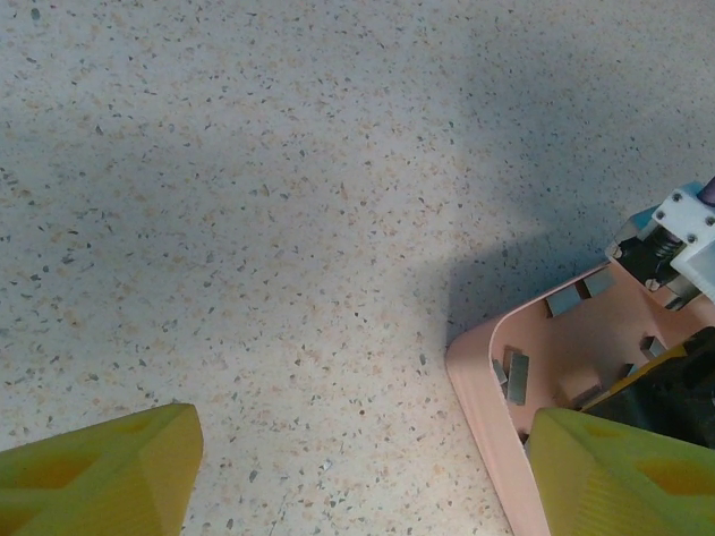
Question: Please identify which of point x=100, y=109 and point x=14, y=423 is nearest the camera.
Answer: point x=14, y=423

Question: Need to know if point x=582, y=170 is further from the camera than point x=679, y=426. Return a boolean.
Answer: True

Question: Let me know the depth of point x=247, y=62. [cm] A rough figure will do.
Answer: 22

Question: If I'm looking through this camera, how far away is point x=215, y=456? [cm] A rough figure will do.
Answer: 18

Question: What is the direct line distance between point x=582, y=170 and point x=679, y=426? [cm] A rough figure will do.
Answer: 19

Question: How far off is point x=588, y=249 from whoever took this picture? [cm] A rough figure will do.
Answer: 29

Question: what's the real distance point x=14, y=423 to point x=215, y=456
[cm] A rough figure will do.
Answer: 7

Question: Distance, point x=100, y=109 to point x=247, y=62? [cm] A rough figure will do.
Answer: 7

